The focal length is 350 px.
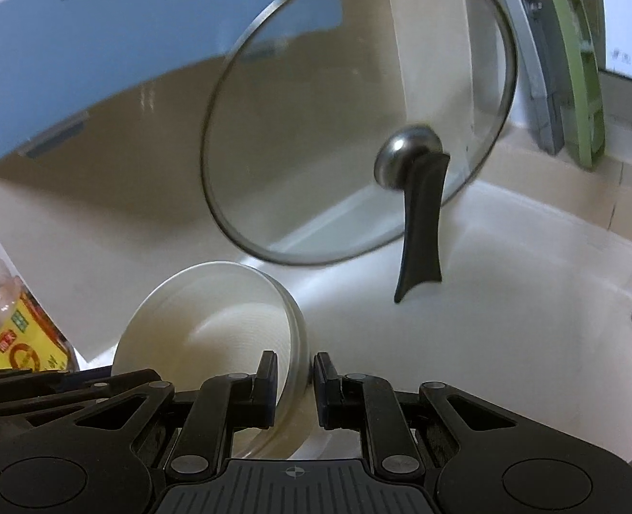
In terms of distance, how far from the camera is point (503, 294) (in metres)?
0.347

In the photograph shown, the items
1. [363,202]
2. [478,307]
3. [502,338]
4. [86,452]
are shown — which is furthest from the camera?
[363,202]

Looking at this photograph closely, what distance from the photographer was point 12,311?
262 millimetres

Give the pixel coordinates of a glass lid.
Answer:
[358, 110]

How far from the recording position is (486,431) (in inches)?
2.48

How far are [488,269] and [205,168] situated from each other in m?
0.318

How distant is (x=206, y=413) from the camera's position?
7.3cm

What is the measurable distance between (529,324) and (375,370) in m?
0.164

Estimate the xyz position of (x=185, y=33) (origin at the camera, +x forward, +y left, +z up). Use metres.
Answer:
(0.174, 0.074, 0.133)

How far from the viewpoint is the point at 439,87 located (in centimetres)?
39.1

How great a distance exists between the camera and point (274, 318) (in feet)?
0.575

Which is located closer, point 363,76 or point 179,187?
point 179,187

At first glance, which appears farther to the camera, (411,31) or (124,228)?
(411,31)

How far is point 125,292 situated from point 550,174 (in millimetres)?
457

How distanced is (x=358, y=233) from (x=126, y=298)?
26.9cm

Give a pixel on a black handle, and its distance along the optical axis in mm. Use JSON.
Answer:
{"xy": [422, 225], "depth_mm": 312}

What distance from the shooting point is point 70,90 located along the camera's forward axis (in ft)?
0.472

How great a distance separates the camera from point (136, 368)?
0.552 ft

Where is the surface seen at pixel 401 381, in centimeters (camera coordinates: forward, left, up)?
(29.3, -7.5, -10.6)
